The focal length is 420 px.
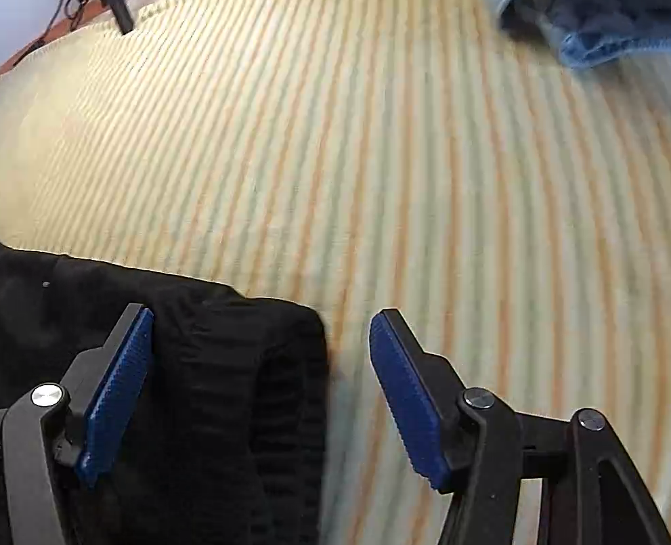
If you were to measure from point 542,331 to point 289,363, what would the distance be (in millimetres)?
77

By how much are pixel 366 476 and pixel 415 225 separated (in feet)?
0.27

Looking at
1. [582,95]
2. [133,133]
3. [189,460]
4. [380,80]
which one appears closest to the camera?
[189,460]

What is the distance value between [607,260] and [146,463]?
15.5cm

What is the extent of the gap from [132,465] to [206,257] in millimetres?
86

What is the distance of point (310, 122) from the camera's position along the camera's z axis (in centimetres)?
17.1

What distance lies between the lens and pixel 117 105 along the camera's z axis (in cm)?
22.9

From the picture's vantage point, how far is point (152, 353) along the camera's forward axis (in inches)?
4.41

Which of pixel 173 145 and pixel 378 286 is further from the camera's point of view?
pixel 173 145

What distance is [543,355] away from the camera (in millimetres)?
112

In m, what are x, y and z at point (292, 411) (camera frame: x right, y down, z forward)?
(-0.012, 0.042, 0.119)

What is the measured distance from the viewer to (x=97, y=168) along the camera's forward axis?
208mm

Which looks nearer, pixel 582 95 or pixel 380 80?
pixel 582 95

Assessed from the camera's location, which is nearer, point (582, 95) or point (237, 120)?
point (582, 95)

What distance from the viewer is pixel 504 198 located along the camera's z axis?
5.25 inches

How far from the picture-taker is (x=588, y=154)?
0.418ft

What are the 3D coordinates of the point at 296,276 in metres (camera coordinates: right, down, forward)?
(-0.013, 0.001, 0.146)

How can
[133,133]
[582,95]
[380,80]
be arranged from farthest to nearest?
1. [133,133]
2. [380,80]
3. [582,95]

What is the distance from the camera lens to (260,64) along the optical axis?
19.8 centimetres

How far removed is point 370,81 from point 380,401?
0.13 metres

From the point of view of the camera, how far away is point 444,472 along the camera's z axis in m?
0.07

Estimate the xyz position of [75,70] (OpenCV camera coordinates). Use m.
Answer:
(-0.224, -0.175, 0.281)

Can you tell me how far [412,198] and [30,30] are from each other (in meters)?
0.62
